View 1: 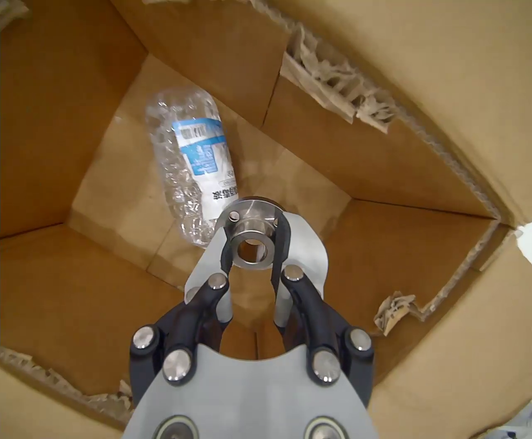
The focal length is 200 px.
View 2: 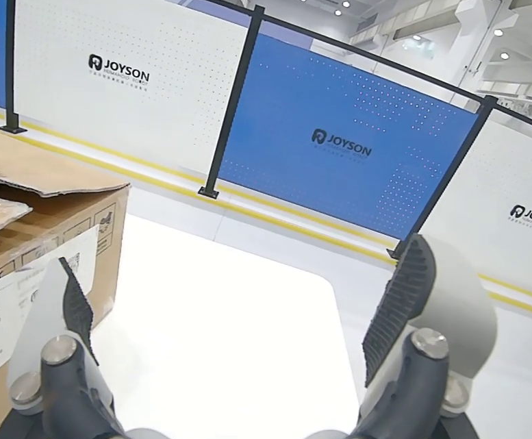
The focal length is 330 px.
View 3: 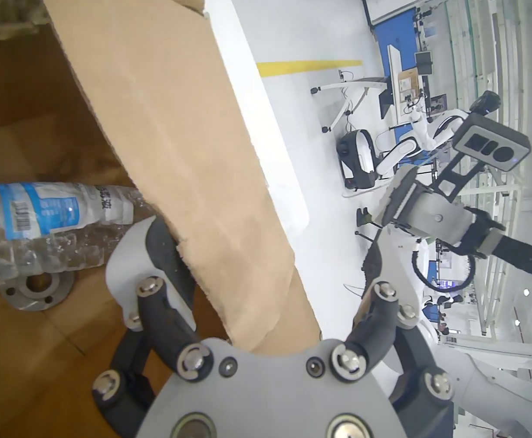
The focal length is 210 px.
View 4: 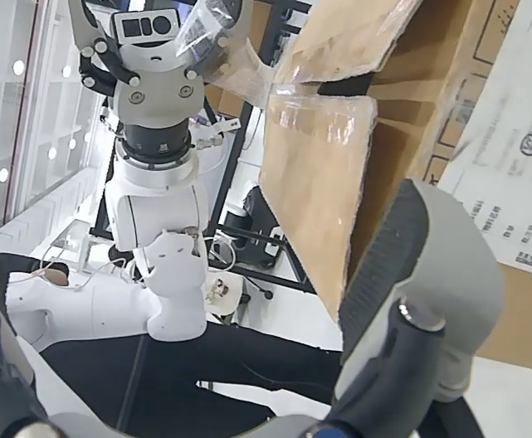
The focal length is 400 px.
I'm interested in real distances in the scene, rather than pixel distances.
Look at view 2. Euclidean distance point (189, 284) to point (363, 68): 77.6 in
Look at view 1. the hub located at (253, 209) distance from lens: 5.0 in
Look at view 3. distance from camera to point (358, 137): 90.8 in
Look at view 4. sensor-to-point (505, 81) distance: 7.4 in
